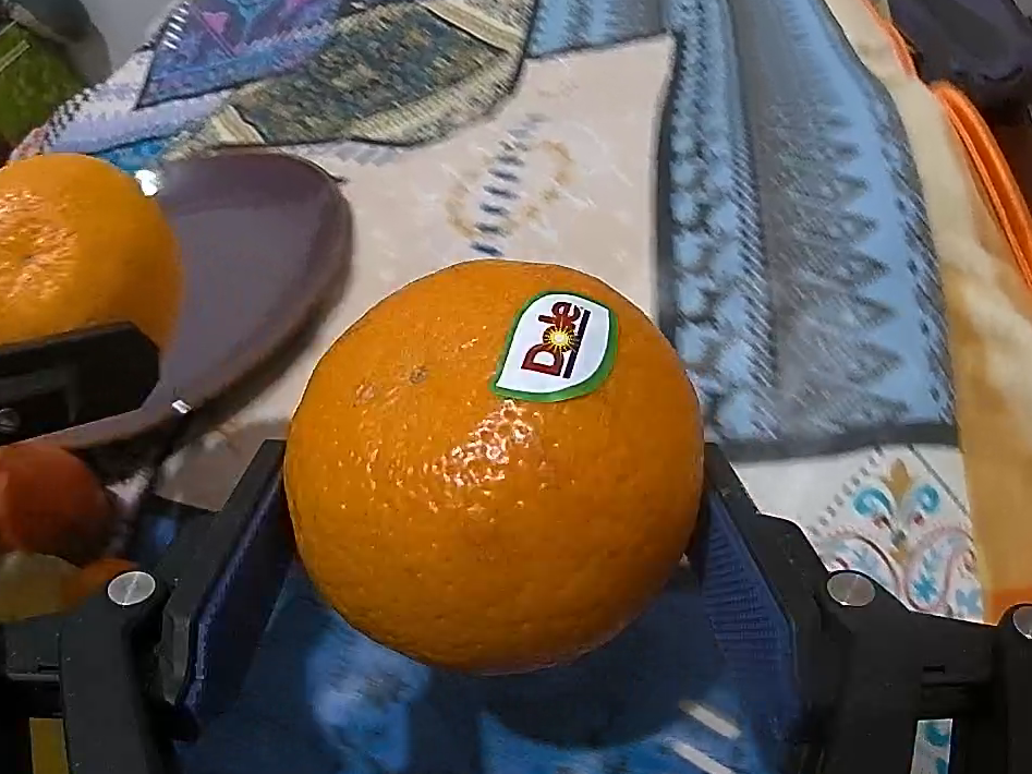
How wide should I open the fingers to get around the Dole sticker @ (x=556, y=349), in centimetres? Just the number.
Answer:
1.4
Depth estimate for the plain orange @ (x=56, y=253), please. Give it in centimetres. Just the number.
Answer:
12.0
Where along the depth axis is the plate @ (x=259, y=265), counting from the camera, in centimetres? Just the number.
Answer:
28.2
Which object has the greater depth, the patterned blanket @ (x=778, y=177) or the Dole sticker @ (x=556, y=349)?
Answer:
patterned blanket
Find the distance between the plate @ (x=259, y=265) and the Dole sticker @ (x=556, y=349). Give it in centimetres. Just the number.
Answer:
21.9
